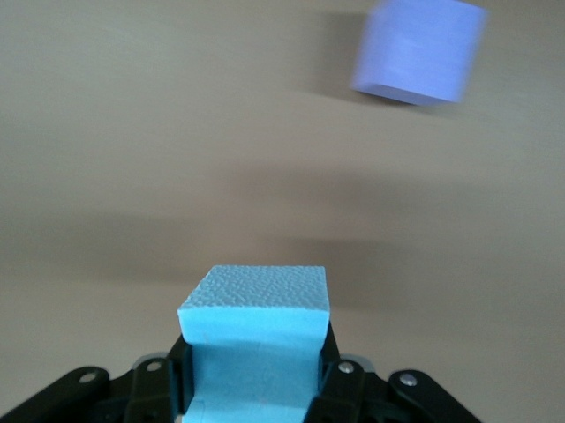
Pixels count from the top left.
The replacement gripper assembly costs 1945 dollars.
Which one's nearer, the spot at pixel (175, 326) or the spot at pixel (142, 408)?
the spot at pixel (142, 408)
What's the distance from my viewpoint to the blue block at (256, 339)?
13.5 centimetres
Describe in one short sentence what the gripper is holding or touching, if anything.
The gripper is holding a light blue foam-like block.
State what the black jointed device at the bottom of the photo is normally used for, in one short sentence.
It is used for grasping and holding objects.
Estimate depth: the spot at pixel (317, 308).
13.4 centimetres
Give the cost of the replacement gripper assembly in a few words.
1945 dollars
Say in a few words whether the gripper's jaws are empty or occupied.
Occupied
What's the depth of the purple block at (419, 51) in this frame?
23.1 centimetres
